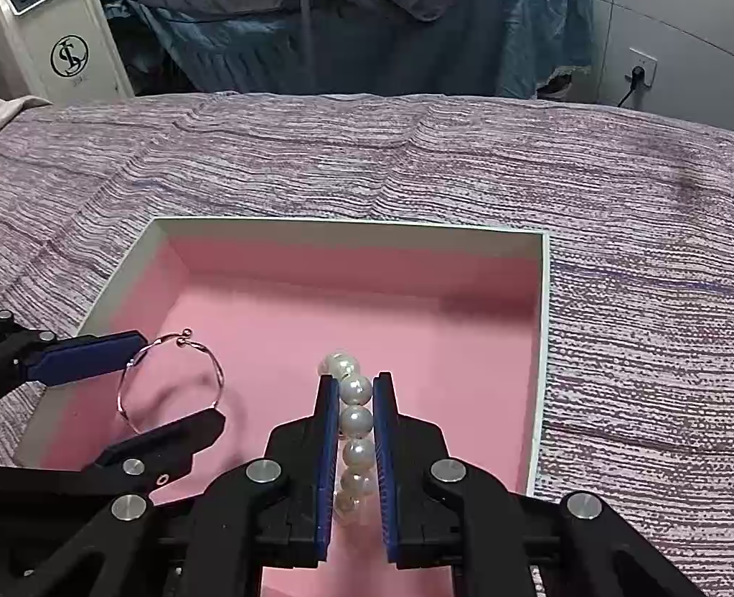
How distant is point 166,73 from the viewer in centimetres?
142.5

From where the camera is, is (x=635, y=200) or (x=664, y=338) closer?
(x=664, y=338)

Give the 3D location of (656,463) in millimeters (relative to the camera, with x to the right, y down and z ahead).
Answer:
(116, 67, 140)

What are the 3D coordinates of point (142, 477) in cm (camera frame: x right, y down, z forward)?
(-6.7, 5.5, 11.3)

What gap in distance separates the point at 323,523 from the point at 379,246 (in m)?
0.136

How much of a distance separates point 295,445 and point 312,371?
0.110m

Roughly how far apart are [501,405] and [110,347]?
0.551ft

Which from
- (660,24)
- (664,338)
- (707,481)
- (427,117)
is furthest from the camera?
(660,24)

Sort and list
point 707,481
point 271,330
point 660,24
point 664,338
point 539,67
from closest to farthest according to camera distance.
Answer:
point 707,481 → point 664,338 → point 271,330 → point 539,67 → point 660,24

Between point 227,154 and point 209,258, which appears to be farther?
point 227,154

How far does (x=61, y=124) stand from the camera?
43.2 centimetres

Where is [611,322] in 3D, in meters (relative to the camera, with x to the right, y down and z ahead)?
(0.114, 0.013, 0.183)

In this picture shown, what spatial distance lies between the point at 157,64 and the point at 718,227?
71.63 inches

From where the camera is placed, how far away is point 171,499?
0.551ft

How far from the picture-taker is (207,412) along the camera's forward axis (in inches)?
6.02

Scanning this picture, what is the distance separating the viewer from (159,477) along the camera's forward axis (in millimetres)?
121

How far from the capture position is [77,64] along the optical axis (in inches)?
39.98

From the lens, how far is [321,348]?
0.207 meters

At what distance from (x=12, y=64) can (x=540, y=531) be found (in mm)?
1529

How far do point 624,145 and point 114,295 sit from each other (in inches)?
12.98

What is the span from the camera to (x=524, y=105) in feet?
1.022

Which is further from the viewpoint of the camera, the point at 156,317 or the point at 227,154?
the point at 227,154

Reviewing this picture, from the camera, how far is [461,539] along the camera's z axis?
0.066 metres
